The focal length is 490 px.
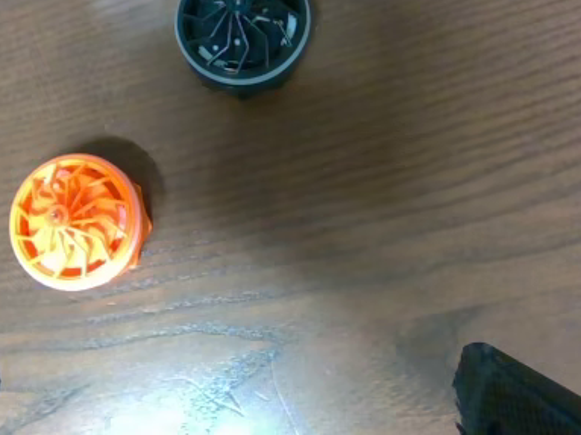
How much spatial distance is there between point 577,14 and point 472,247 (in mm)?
103

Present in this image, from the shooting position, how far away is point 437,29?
0.208 metres

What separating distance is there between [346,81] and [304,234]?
0.066m

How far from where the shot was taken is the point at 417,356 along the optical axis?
0.646 ft

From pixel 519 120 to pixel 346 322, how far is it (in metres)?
0.104

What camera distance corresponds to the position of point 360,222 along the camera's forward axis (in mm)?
201

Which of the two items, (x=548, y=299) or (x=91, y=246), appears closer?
(x=91, y=246)

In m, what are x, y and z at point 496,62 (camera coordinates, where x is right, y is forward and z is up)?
(0.082, 0.207, 0.062)

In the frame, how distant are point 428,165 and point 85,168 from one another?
13.4 cm

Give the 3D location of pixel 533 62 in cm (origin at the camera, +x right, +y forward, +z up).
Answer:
(9.5, 20.7, 6.2)

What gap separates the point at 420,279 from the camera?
0.199 meters

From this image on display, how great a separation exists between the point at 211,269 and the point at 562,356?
0.134 m

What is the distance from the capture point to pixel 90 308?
196 mm

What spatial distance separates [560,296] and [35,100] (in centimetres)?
22.7

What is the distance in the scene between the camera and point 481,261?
0.200 meters

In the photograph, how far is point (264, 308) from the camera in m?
0.197

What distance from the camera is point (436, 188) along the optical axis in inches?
7.97

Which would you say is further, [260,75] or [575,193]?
[575,193]

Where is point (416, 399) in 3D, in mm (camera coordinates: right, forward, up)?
(46, 196, -68)

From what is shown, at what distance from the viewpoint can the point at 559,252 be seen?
0.201 meters

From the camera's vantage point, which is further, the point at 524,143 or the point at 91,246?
the point at 524,143
